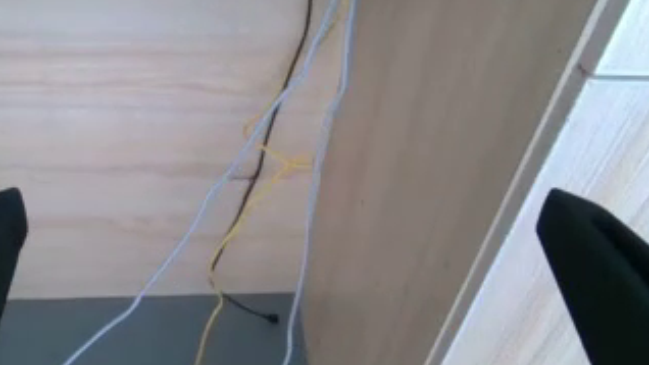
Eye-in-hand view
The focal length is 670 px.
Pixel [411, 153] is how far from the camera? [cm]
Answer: 74.4 centimetres
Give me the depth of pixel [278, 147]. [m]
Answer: 1.070 metres
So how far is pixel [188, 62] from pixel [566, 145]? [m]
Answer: 0.600 metres
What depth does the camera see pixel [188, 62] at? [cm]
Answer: 95.3 centimetres
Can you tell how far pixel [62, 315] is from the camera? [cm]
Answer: 118.9 centimetres
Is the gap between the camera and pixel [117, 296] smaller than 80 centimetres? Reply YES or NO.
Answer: NO
